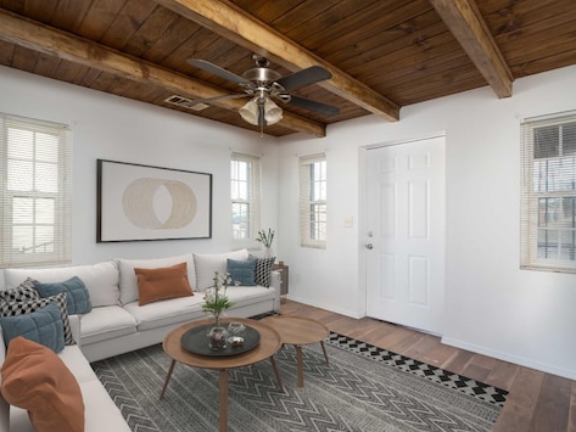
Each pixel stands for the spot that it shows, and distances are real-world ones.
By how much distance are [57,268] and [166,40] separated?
231 centimetres

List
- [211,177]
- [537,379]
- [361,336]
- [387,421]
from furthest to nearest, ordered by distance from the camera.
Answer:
[211,177] > [361,336] > [537,379] > [387,421]

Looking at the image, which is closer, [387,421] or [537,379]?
[387,421]

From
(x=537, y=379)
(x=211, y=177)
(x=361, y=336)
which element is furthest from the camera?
(x=211, y=177)

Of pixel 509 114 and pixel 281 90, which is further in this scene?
pixel 509 114

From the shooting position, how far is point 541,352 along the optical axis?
2769mm

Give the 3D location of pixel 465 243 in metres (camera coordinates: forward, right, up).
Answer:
(3.24, 1.81, -0.29)

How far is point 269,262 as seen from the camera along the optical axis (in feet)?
13.8

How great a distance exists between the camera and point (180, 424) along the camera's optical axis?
205 cm

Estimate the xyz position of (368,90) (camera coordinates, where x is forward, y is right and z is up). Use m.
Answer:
(3.26, 0.81, 1.26)

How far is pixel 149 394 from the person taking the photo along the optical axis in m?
2.37

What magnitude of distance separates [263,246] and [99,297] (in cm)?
245

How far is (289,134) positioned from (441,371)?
3.74 m

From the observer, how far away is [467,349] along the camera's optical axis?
318cm

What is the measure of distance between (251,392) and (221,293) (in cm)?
135

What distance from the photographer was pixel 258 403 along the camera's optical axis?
2.26 metres

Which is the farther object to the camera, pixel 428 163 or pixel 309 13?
pixel 428 163

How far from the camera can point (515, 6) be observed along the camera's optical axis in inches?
77.8

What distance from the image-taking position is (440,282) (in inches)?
141

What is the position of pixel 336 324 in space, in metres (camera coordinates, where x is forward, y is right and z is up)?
(3.94, 0.60, -1.33)

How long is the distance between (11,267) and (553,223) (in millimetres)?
4896

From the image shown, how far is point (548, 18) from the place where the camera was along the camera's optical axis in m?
2.09

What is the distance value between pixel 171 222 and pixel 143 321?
55.5 inches
